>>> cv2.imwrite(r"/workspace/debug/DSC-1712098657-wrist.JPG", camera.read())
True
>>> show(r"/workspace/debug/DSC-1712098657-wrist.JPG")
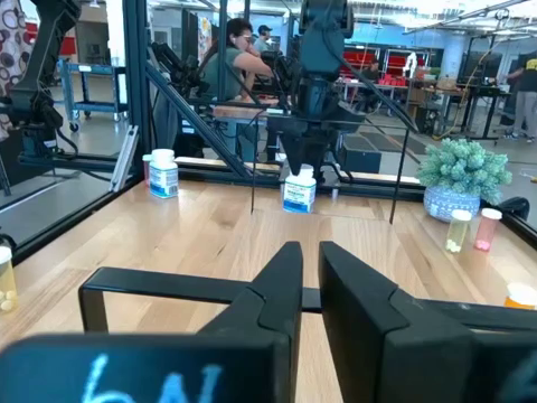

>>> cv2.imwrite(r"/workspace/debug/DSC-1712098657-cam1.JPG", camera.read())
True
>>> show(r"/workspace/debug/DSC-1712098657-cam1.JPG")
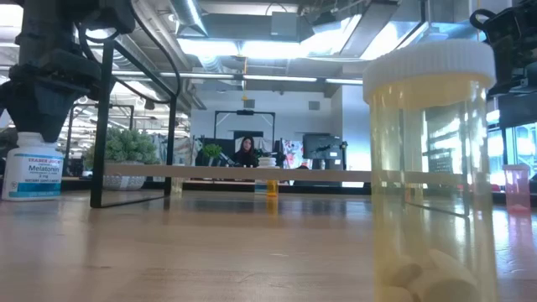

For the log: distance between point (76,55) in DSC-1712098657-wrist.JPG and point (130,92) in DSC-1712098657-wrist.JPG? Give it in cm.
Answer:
379.7 cm
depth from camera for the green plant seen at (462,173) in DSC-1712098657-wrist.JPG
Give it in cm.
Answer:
58.6 cm
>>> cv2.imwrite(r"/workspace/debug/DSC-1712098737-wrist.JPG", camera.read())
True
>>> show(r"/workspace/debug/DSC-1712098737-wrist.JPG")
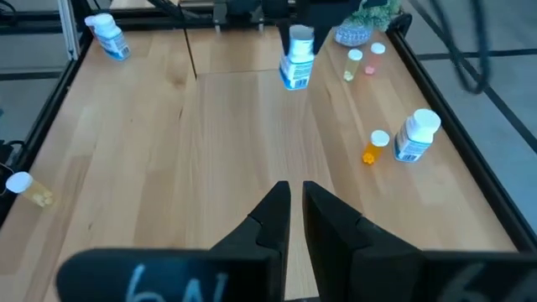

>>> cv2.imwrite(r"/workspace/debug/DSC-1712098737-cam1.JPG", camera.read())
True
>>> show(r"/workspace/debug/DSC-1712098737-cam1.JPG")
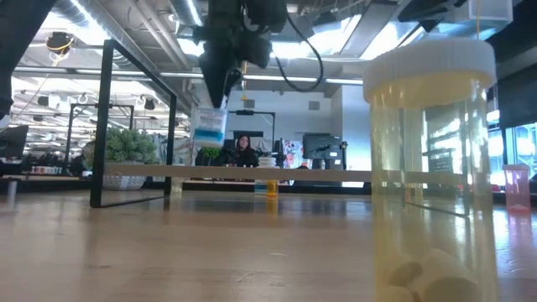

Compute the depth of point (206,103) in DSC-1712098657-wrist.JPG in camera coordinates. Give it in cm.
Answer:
236.9 cm
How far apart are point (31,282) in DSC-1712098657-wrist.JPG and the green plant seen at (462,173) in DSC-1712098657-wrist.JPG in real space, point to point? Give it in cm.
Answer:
62.7 cm
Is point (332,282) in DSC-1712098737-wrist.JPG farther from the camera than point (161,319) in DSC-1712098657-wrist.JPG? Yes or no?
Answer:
No
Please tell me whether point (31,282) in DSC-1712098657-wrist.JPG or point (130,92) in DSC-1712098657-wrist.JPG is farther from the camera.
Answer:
Point (130,92) in DSC-1712098657-wrist.JPG
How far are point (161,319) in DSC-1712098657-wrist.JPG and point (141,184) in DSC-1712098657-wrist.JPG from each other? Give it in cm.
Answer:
44.6 cm
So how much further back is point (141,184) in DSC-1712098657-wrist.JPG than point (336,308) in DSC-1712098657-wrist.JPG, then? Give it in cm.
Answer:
66.3 cm
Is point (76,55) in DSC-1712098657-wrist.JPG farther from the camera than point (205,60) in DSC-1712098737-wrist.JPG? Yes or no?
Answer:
Yes
